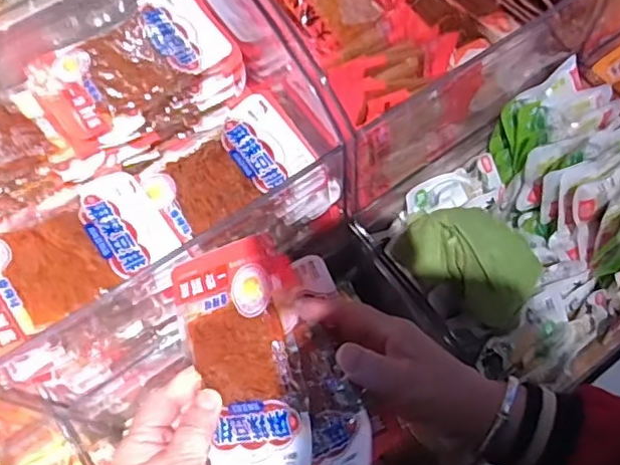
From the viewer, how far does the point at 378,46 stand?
1.650ft

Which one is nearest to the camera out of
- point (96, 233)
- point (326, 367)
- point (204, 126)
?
point (326, 367)

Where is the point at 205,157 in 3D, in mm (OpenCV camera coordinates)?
(-80, -57, 490)

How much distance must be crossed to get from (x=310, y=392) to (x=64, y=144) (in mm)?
320

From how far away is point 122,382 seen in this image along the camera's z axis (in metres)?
0.54

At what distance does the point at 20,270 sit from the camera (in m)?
0.44

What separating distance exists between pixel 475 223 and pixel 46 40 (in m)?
0.40

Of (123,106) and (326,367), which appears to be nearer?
(326,367)

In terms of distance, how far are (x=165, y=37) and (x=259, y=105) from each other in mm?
110

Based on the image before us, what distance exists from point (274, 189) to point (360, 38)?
0.499 feet

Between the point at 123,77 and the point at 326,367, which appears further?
the point at 123,77

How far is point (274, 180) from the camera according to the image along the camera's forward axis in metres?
0.48

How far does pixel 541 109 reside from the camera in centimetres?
56.8

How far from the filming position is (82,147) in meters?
0.52

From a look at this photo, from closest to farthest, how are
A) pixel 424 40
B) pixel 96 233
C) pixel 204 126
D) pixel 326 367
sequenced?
pixel 326 367, pixel 96 233, pixel 424 40, pixel 204 126

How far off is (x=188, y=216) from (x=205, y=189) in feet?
0.08

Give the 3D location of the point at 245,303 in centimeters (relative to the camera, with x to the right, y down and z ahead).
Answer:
(-3.7, 4.4, 34.9)

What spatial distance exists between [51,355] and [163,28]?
0.29 m

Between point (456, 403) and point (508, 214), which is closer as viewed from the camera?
point (456, 403)

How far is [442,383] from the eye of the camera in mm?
344

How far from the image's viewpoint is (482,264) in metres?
0.50

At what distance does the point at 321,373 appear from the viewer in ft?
1.07

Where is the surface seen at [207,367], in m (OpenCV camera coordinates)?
(-0.064, 0.087, 0.370)
